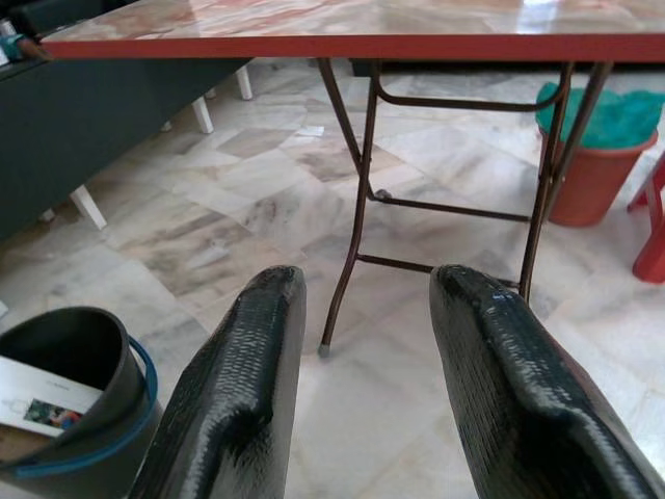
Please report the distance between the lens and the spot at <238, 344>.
0.063 m

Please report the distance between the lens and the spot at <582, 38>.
0.295 m

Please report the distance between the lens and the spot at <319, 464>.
0.806 m

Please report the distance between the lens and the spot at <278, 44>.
0.388 m

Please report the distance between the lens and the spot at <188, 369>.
0.063 m

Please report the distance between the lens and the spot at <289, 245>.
1.258 m

